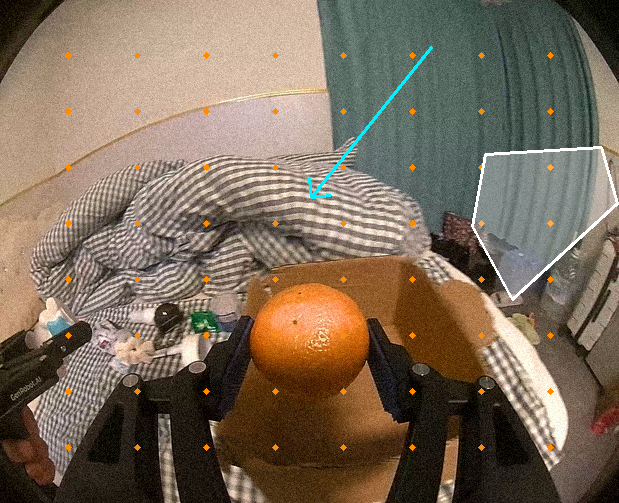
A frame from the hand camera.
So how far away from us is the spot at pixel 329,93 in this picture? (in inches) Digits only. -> 44.1
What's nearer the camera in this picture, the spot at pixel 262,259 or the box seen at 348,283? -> box seen at 348,283
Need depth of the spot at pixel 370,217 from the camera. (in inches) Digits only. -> 14.7
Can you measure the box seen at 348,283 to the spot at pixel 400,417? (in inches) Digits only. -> 12.4
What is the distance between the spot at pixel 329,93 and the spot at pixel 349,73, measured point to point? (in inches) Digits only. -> 7.7
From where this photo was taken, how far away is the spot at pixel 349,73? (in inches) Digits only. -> 42.7
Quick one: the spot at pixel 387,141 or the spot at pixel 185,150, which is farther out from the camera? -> spot at pixel 387,141
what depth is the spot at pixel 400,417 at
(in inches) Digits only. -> 2.4
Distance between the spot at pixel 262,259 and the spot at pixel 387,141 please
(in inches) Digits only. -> 51.0
